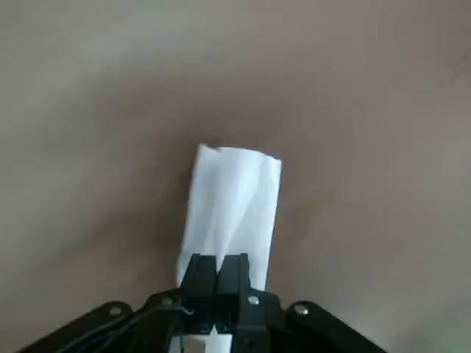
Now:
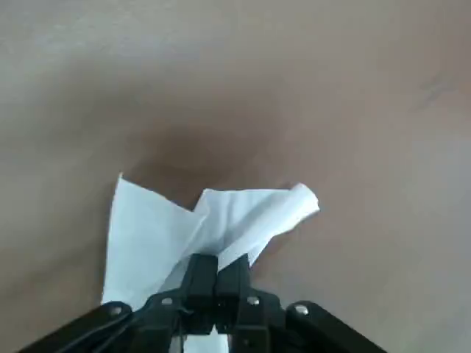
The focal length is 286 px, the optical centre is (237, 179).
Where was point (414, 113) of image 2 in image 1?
[447, 86]
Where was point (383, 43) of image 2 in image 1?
[418, 24]
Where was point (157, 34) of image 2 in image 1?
[231, 31]
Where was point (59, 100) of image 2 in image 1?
[158, 88]
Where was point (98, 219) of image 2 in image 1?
[184, 183]
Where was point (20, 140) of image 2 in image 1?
[131, 121]
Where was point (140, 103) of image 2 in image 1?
[218, 87]
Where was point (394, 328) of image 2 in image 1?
[430, 286]
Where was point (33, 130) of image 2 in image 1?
[140, 112]
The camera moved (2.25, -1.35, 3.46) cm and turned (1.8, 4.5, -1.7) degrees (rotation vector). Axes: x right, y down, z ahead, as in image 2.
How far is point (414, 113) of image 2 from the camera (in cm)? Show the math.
Same point in image 1: (447, 86)
Lens distortion: small
With the camera's turn undone = (447, 86) rotated by (-1.8, -4.5, 1.7) degrees = (415, 106)
Shift in y = 106 − 113 = -7 px, too small to triangulate
Depth by eye ≈ 18.6 cm
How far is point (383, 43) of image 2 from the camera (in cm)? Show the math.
Same point in image 1: (418, 24)
Lens distortion: small
With the camera's turn undone = (418, 24) rotated by (-1.8, -4.5, 1.7) degrees = (390, 47)
Shift in x = 390 − 383 = 7 px, too small to triangulate
Depth by eye ≈ 16.3 cm
